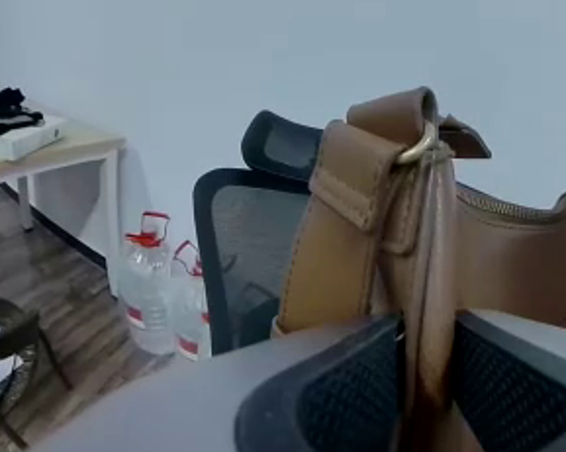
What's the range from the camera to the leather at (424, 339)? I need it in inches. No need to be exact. The camera sees the leather at (424, 339) at a depth of 4in.
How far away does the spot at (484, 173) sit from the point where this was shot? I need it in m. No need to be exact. From the lens, the spot at (484, 173) is about 0.74m away.
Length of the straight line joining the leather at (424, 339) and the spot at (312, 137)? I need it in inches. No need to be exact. Going straight from the leather at (424, 339) to the spot at (312, 137) covers 25in.
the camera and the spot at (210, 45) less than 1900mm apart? yes
